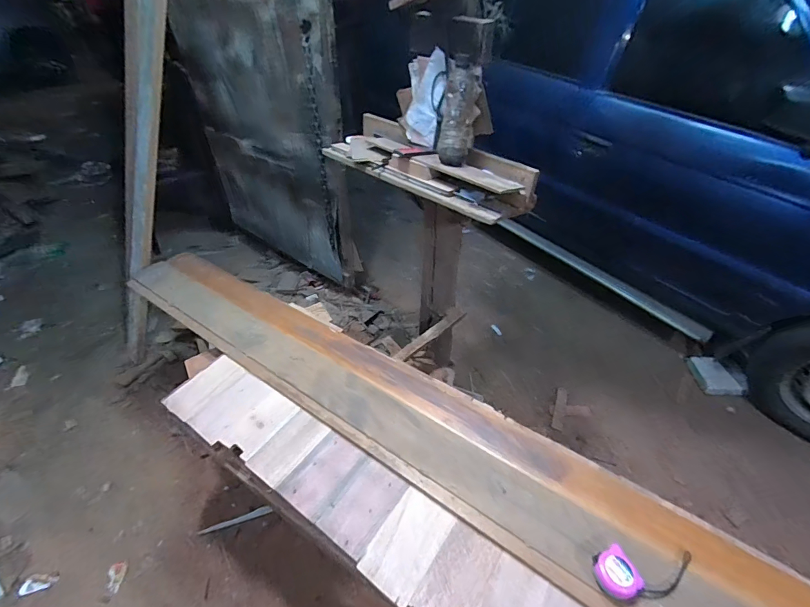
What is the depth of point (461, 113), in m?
0.928
